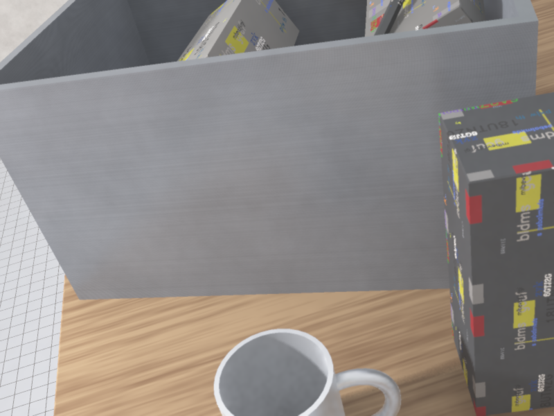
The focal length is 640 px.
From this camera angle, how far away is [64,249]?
56.5 cm

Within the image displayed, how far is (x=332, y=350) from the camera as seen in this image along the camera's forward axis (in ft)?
1.622

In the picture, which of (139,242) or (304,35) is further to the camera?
(304,35)

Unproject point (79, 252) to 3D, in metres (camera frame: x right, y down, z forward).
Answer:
(-0.175, 0.039, 0.563)

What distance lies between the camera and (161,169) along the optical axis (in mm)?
490

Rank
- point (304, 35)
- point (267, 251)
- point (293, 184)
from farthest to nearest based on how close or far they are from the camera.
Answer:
1. point (304, 35)
2. point (267, 251)
3. point (293, 184)

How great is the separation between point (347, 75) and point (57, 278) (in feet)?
6.516

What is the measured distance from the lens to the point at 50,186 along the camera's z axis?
51.9 centimetres

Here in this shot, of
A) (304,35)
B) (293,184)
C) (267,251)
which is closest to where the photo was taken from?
(293,184)

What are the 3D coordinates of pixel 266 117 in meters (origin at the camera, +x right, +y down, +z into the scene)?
(-0.007, -0.063, 0.446)

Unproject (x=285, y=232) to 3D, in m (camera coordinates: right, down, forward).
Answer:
(0.007, 0.020, 0.510)

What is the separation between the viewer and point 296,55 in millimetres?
413

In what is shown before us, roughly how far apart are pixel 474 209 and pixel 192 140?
0.737 feet

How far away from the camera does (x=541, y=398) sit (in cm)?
41.3

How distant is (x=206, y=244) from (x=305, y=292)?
0.095m

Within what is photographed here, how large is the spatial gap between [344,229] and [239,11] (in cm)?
23.4

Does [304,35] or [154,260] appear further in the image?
[304,35]

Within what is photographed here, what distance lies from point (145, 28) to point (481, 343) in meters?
0.535

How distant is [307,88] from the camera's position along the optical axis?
0.426 meters

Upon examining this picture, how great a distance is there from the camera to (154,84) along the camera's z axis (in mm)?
443

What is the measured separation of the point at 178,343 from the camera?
0.534 metres

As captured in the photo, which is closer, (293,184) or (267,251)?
(293,184)

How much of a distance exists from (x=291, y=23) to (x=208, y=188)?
26.6 cm
